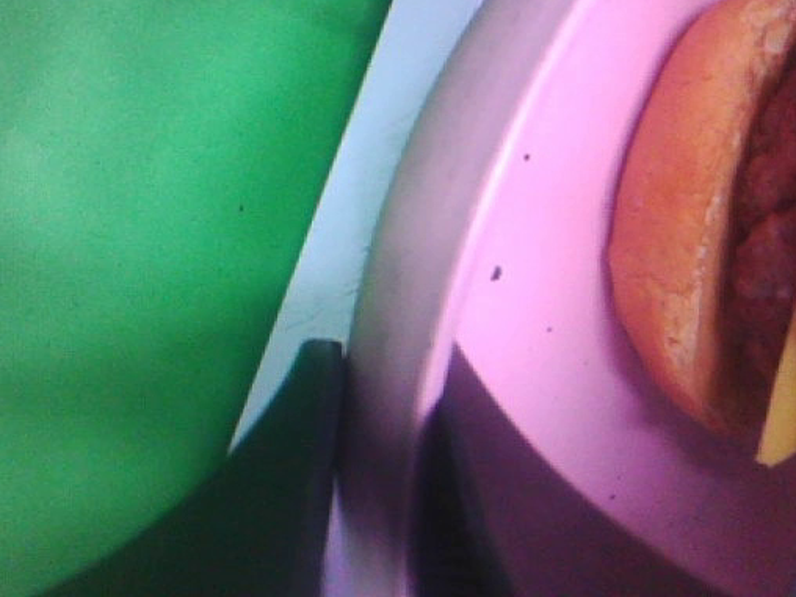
Question: Horizontal and vertical move so the jaws point at the pink plate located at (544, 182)? (Unit: centimeters)
Answer: 3.4 centimetres right, then 1.9 centimetres up.

Question: Sideways distance, fingertips to the bun? (Unit: centimeters)
Answer: 6.1 centimetres right.

Question: How far in front of the end effector tip, along its axis, is the pink plate? (Unit: centimeters)
Answer: 4.3 centimetres.

